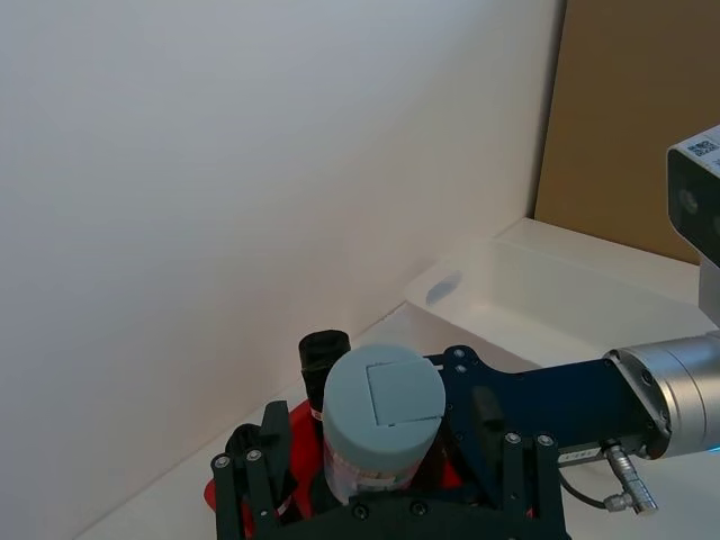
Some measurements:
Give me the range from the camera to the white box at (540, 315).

About 25.0 inches from the camera.

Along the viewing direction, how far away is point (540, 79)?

It's about 30.5 inches away.

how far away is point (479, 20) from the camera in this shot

Estimated at 24.0 inches.

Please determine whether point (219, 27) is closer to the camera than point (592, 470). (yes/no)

yes

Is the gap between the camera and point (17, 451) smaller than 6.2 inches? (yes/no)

no

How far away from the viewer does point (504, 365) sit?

It's roughly 18.3 inches from the lens.

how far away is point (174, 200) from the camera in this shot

It's roughly 15.6 inches from the lens.

